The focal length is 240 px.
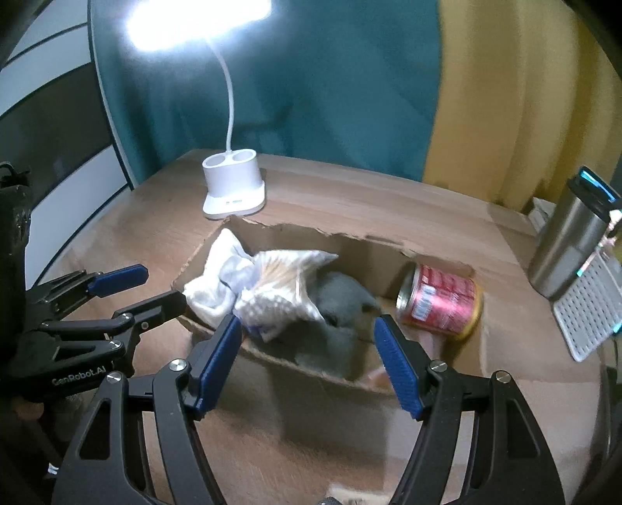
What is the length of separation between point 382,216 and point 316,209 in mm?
101

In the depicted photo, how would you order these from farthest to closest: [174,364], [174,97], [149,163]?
[149,163], [174,97], [174,364]

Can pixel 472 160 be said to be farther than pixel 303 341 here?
Yes

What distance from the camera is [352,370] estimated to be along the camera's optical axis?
0.174 meters

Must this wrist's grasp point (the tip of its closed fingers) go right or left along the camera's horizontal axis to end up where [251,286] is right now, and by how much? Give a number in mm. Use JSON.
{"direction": "left", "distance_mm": 47}

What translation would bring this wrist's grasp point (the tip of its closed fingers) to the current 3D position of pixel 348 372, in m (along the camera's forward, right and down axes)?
(0.039, 0.031, 0.053)

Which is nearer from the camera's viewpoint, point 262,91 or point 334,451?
point 334,451

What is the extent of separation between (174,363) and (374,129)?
0.438 meters

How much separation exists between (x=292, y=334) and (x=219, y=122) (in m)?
0.523

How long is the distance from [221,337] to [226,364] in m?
0.012

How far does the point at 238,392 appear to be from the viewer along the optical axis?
185 millimetres

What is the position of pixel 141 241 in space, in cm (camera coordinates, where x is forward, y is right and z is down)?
(33.5, -27.8, -2.5)

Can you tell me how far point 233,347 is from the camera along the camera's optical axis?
10.0 cm

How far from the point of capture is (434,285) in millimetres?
164

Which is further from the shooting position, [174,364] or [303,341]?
[303,341]

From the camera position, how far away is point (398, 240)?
0.307 m

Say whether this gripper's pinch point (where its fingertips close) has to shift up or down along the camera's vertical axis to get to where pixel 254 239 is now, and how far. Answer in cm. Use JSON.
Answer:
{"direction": "up", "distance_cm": 5.5}

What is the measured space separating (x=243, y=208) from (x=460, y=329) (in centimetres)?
32.0

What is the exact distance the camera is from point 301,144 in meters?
0.464

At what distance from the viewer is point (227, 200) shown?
367mm

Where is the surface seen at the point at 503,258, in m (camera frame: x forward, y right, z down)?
(0.268, 0.291, 0.003)

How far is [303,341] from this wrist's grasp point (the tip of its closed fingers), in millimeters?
65

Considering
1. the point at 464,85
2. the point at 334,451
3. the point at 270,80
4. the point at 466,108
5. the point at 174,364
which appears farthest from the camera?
the point at 270,80

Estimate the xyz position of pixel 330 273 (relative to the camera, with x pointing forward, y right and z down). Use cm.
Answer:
(22.2, 2.2, 1.5)

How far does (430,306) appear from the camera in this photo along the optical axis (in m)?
0.162

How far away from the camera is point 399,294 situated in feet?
0.712

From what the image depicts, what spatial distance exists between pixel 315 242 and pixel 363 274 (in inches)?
2.24
